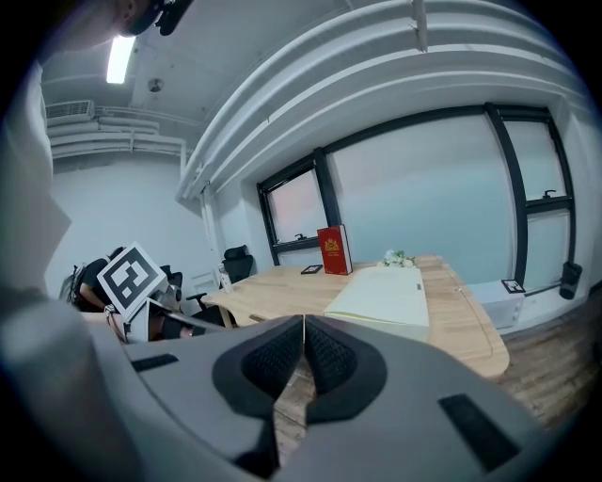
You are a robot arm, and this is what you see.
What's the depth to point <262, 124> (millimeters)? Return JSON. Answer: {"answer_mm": 1001}
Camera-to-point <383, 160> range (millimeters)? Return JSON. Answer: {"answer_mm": 1009}
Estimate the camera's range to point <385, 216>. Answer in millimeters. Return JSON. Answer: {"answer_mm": 1105}
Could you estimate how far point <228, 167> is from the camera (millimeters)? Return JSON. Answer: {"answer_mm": 1499}
